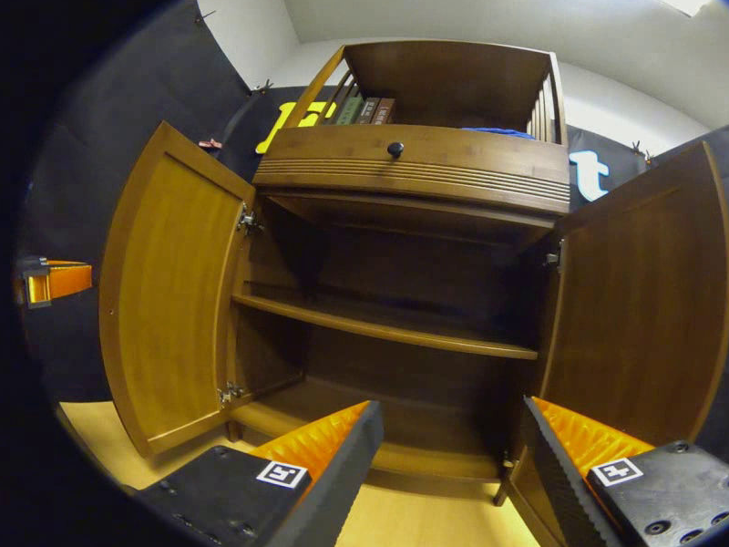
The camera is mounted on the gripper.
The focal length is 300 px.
depth from camera for pixel <427, 183>
=> Measured from the camera, pixel <427, 183> is 41.4cm away.
How far away from the viewer does pixel <365, 188> sit?
=> Pixel <365, 188> lies at roughly 44.3cm from the camera.
In this picture, how far from the camera is pixel <395, 277>?
=> As far as I can tell, pixel <395, 277> is 73.3cm from the camera.
Does the camera see pixel <276, 190> at a greater distance than pixel <651, 114>? True or false?
=> False
How far is pixel <570, 79> from where the picture was taken?
=> Seen from the camera, pixel <570, 79> lies at a depth of 117.8cm.
Quick one: depth of pixel <224, 150>?
=> As far as I can tell, pixel <224, 150> is 101.0cm from the camera.
